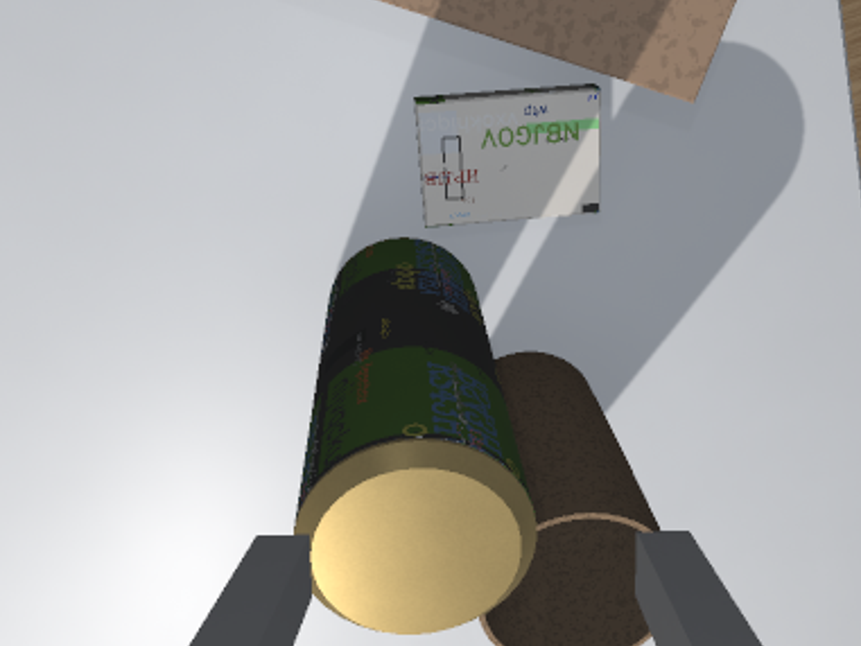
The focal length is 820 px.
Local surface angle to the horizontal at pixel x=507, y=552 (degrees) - 1°
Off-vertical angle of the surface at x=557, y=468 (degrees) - 0°
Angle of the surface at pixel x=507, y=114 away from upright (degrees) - 90°
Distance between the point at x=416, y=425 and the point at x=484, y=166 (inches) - 4.7 in
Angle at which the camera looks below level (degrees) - 65°
